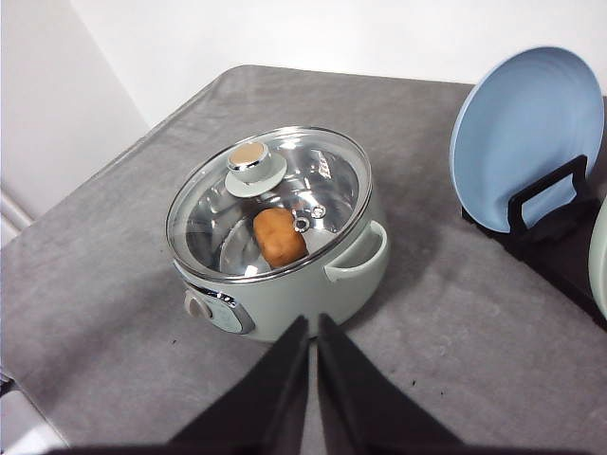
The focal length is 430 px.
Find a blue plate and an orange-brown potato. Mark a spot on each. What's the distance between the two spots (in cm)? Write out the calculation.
Blue plate: at (532, 116), depth ≈ 48.2 cm
Orange-brown potato: at (281, 244), depth ≈ 48.0 cm
Offset across the image ≈ 31.5 cm
Depth offset = 48.2 − 48.0 = 0.2 cm
Straight-line distance = √(offset across the image² + depth offset²) = √(31.5² + 0.2²) = 31.5 cm
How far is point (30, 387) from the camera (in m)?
0.556
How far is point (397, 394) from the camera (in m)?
0.081
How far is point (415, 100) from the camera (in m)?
0.767
